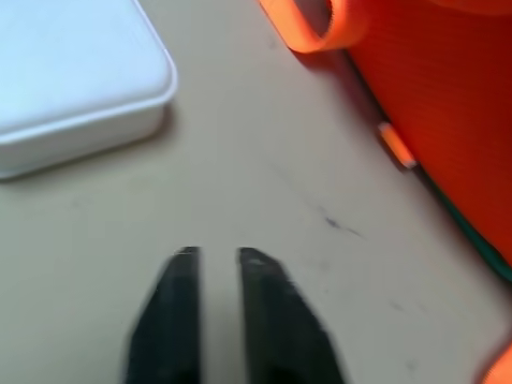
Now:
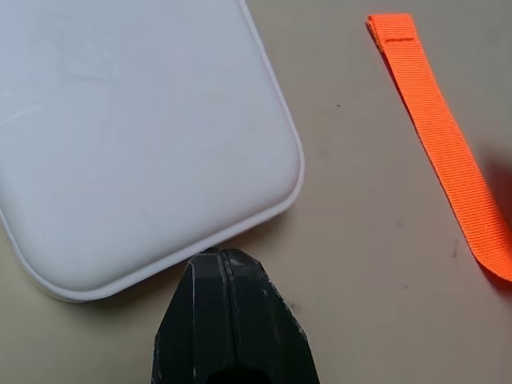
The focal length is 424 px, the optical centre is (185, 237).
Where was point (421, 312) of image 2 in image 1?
[255, 86]
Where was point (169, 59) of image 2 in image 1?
out of view
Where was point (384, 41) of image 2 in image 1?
out of view
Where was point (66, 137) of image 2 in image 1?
out of view
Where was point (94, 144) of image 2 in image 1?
out of view
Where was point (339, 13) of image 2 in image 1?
out of view
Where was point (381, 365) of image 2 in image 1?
[231, 118]
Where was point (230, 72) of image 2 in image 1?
out of view
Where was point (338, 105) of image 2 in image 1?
out of view
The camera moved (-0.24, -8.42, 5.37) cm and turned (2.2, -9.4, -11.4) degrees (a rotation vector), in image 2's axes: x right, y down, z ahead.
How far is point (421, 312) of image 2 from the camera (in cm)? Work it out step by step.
Same point in image 1: (255, 86)
Lens distortion: small
With the camera's turn undone = (255, 86) rotated by (-2.2, 9.4, 11.4) degrees = (356, 122)
Disparity in y = 122 − 312 = -190 px
Pixels from centre = 122 − 237 = -115 px
Depth = (focal length × move down − pixels from centre × move ahead) ÷ disparity = (424 × (-8.42) − (-115) × 5.37) ÷ (-190) = (-3570.08 − (-617.55)) ÷ (-190) = -2952.53 ÷ (-190) = 15.5 cm
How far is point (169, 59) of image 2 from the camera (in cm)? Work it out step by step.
Same point in image 1: out of view, so can't triangulate
Estimated depth ≈ 12.4 cm
